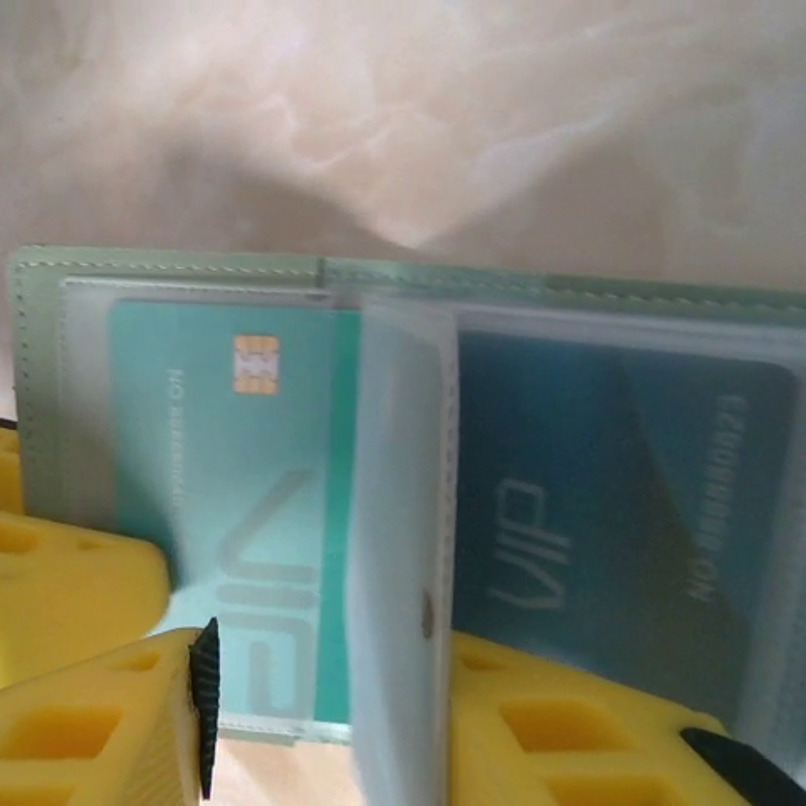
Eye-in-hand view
[request] how far ahead along the gripper direction is the bluish card located at (622, 469)
[reply] 0.3 inches
[request] can u tell if the bluish card located at (622, 469) is left or right of gripper
[reply] right
[request] camera image wise should i go up or down to be aiming at the bluish card located at (622, 469)
[reply] up
